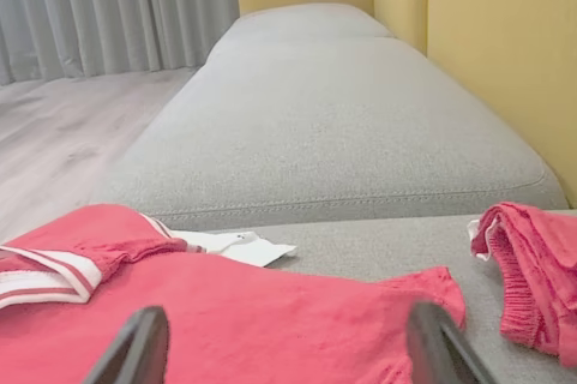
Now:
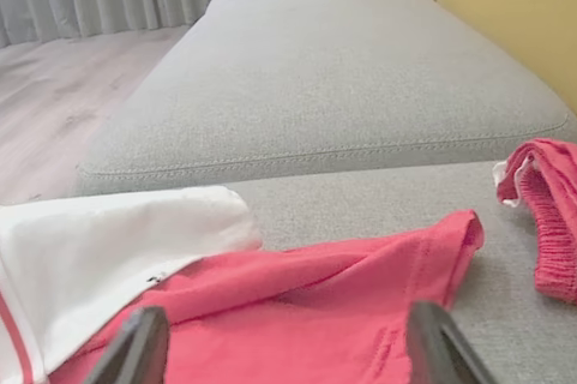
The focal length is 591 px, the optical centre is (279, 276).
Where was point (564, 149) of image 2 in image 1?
[525, 212]
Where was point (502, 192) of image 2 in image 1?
[475, 247]
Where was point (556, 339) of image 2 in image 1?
[516, 378]
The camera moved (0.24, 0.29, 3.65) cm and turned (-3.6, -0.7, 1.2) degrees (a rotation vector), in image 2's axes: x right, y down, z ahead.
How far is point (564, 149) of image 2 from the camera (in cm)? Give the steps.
Match in image 1: (525, 212)
Lens distortion: small
Corrected for the turn = (525, 212) rotated by (3.6, 0.7, -1.2) degrees = (534, 168)
Parallax in x = 534 − 564 = -30 px
Pixels from centre = 534 − 279 = 255 px
Depth = (focal length × move right − pixels from centre × move ahead) ÷ parallax = (591 × 0.24 − 255 × 3.65) ÷ (-30) = (141.84 − 930.75) ÷ (-30) = -788.91 ÷ (-30) = 26.3 cm
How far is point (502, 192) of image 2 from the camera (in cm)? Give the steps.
Match in image 1: (475, 247)
Lens distortion: small
Corrected for the turn = (475, 247) rotated by (3.6, 0.7, -1.2) degrees = (483, 205)
Parallax in x = 483 − 502 = -19 px
Pixels from centre = 483 − 279 = 204 px
Depth = (focal length × move right − pixels from centre × move ahead) ÷ parallax = (591 × 0.24 − 204 × 3.65) ÷ (-19) = (141.84 − 744.6) ÷ (-19) = -602.76 ÷ (-19) = 31.7 cm
